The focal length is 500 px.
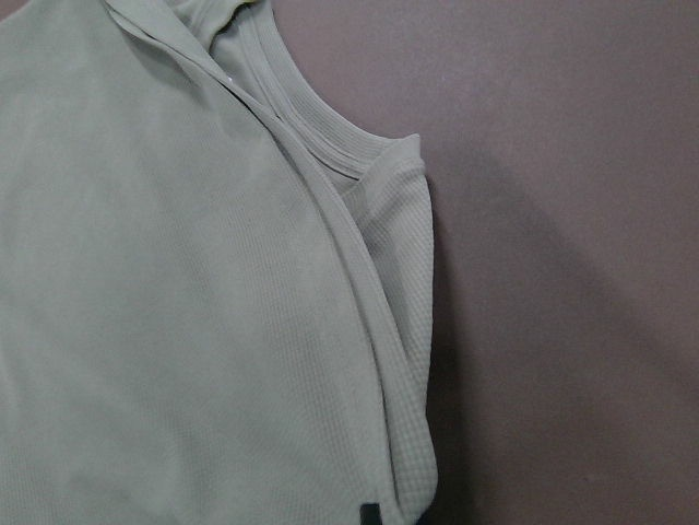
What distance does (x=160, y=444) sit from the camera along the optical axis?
0.883 ft

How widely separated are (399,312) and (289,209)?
8.7cm

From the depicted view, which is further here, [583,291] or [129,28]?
[129,28]

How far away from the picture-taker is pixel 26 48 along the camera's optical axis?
0.41 meters

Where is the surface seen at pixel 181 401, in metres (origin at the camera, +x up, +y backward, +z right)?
(-0.076, -0.273, -0.091)

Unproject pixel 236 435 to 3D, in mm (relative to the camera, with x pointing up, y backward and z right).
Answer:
(-89, -256, -58)

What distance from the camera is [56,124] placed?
1.231 feet

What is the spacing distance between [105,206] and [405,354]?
231mm

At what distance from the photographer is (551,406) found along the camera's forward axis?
0.21 meters

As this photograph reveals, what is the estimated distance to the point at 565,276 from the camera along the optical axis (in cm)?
22.7

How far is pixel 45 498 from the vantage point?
28.7 centimetres

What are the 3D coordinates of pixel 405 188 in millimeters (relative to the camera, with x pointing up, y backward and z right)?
(37, -256, 28)

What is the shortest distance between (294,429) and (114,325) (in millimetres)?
137

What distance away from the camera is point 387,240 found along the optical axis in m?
0.26

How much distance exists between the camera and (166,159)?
1.066ft

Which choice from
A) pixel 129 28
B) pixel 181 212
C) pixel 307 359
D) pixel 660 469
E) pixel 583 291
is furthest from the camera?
pixel 129 28

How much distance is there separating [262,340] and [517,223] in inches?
5.56

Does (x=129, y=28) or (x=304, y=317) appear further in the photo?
(x=129, y=28)

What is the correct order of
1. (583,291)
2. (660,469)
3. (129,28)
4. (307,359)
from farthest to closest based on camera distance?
(129,28)
(307,359)
(583,291)
(660,469)

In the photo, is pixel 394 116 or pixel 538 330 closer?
pixel 538 330

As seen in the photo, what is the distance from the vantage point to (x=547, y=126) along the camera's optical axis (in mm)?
248

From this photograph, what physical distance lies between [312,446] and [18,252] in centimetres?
26.1

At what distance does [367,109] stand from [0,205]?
0.29 metres
